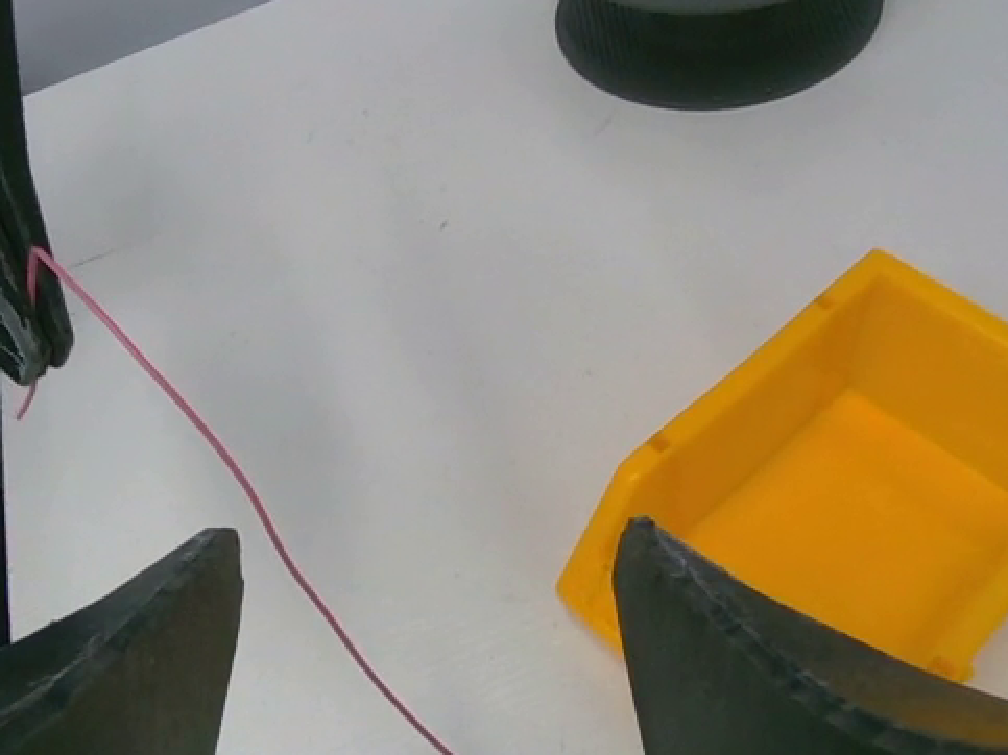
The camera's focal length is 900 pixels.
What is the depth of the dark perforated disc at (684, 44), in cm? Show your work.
Real size ≈ 18.0 cm
Endpoints: (564, 53), (872, 31)
Size in pixels = √((872 − 564)² + (53 − 31)²) = 309 px
Depth = focal length × real size / size in pixels = 900 × 18.0 / 309 = 52.4 cm
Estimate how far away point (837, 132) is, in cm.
49.3
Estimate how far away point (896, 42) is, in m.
0.52
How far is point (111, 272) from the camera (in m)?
0.55
